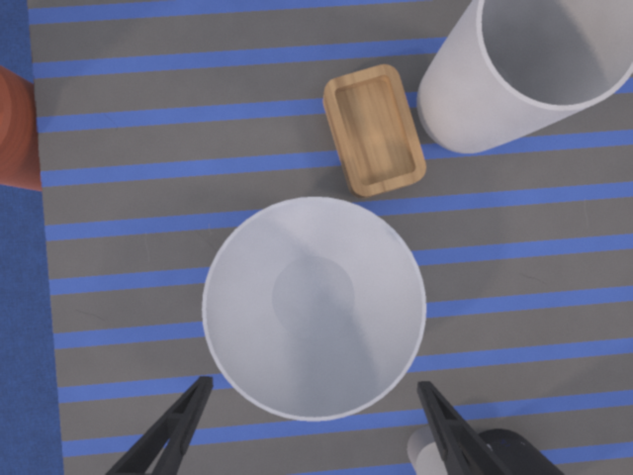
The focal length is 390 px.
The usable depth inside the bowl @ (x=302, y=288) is 46 mm.
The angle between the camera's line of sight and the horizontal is 88°.
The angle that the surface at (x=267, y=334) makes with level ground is 31°.
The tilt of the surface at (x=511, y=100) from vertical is 1°.
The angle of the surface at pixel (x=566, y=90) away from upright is 1°.
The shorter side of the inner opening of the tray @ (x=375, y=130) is 41 mm.
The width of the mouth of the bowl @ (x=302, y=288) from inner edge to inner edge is 137 mm.
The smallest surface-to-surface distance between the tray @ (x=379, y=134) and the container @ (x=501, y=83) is 10 mm.
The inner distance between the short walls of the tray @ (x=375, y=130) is 72 mm.
